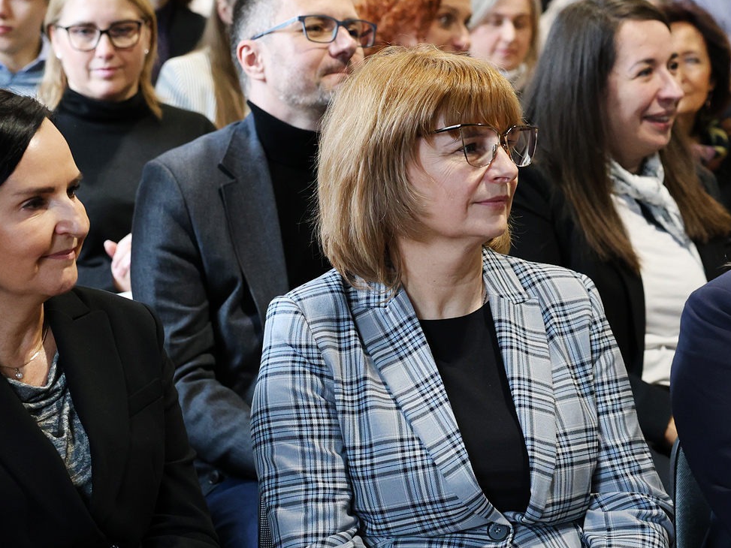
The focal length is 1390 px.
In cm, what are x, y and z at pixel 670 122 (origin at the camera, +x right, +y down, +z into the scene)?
(60, -30, 270)

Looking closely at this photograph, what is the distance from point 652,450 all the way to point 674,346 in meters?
0.23

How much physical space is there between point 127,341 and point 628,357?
3.80 ft

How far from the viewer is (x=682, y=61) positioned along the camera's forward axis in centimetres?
316

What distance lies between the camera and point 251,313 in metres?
2.38

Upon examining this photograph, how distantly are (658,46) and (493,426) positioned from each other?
115cm

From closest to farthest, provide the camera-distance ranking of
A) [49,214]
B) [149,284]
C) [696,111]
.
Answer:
[49,214] → [149,284] → [696,111]

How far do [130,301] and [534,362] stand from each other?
1.77ft

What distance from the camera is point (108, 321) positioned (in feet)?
5.89

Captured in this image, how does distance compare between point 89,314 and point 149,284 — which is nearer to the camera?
point 89,314

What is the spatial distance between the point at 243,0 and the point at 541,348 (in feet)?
4.09

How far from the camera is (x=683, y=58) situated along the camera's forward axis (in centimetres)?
318

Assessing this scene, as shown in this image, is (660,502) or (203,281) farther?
(203,281)

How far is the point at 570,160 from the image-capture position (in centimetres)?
266

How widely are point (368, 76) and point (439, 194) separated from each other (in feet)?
0.67

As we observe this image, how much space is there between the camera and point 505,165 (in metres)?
1.85

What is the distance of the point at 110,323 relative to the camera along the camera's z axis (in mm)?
1796

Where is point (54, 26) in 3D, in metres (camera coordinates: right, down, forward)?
(-0.70, -0.56, 3.16)

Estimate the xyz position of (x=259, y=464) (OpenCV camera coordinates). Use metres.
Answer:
(-0.13, 0.24, 1.78)

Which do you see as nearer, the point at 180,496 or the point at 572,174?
the point at 180,496

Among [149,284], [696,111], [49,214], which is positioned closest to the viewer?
[49,214]

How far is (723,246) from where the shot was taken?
282 centimetres

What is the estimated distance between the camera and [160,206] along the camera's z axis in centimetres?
241
